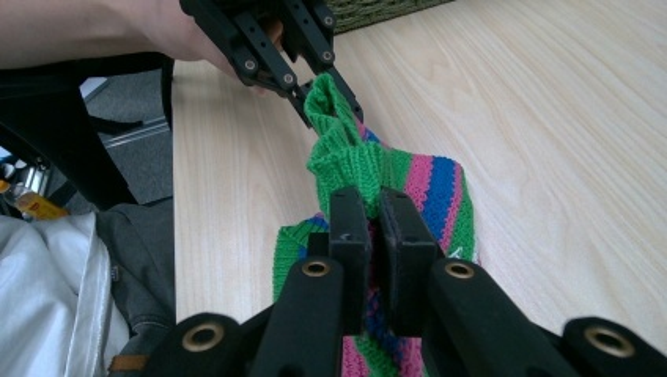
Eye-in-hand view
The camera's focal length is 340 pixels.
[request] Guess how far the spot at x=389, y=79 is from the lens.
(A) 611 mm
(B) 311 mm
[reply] B
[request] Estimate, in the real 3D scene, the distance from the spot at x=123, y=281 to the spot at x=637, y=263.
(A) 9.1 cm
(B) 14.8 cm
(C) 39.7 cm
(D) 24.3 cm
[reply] C
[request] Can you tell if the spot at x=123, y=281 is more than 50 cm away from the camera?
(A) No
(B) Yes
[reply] A
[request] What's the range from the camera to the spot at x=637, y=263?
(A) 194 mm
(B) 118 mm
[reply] A
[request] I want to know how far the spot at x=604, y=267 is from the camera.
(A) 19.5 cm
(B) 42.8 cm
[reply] A
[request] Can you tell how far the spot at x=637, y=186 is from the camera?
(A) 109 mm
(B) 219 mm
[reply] B
